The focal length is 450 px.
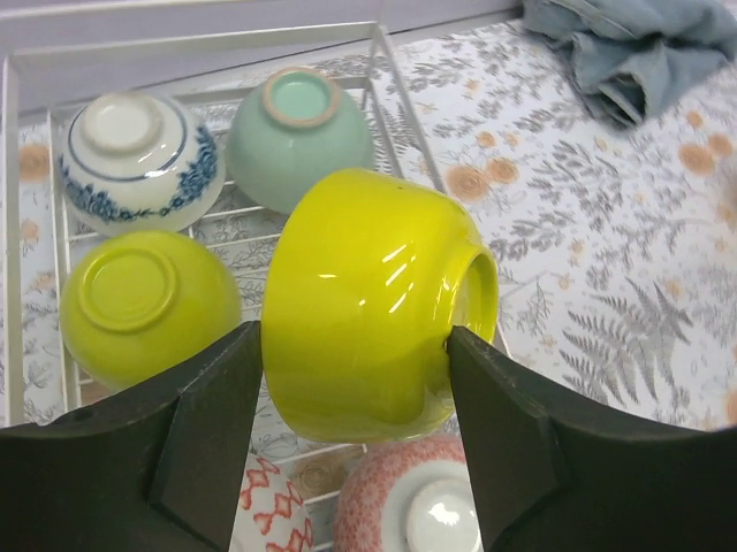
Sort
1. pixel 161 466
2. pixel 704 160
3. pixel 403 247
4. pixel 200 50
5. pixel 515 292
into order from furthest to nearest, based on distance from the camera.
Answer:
pixel 704 160, pixel 515 292, pixel 200 50, pixel 403 247, pixel 161 466

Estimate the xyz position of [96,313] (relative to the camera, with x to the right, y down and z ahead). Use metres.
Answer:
(-0.143, 0.018, 0.243)

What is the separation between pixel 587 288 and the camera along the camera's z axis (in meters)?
0.40

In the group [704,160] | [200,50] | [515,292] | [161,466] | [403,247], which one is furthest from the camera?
[704,160]

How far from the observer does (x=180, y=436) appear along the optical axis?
0.08 m

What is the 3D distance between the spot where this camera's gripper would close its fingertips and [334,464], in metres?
0.21

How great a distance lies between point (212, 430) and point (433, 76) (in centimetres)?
46.1

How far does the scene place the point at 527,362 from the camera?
373 millimetres

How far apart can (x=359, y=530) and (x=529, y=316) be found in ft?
0.76

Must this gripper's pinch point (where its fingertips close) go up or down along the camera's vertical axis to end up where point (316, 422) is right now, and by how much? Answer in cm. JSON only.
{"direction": "down", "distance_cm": 2.9}

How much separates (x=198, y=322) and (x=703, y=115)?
1.877 ft

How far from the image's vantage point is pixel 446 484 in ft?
0.78

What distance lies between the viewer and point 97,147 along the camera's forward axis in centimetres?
28.5

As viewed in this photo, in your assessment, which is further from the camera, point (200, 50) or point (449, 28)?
point (449, 28)

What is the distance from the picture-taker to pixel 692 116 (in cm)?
49.6

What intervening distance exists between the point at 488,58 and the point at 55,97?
43.1 centimetres

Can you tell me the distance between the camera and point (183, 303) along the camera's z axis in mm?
257

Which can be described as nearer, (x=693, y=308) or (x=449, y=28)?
(x=693, y=308)

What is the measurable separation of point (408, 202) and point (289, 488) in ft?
0.66

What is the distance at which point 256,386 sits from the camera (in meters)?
0.14

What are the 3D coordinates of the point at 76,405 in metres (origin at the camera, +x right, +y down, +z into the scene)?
(-0.204, 0.090, 0.322)

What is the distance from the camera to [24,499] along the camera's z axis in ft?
0.16

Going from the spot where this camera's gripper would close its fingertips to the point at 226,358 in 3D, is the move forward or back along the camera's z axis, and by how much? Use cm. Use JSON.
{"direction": "back", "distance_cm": 3.9}

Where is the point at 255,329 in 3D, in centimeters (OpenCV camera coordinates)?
(-3.2, 1.5, 13.9)

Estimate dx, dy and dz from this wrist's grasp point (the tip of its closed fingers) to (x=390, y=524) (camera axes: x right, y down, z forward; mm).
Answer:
(18, 108, 82)

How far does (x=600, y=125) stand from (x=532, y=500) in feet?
1.64
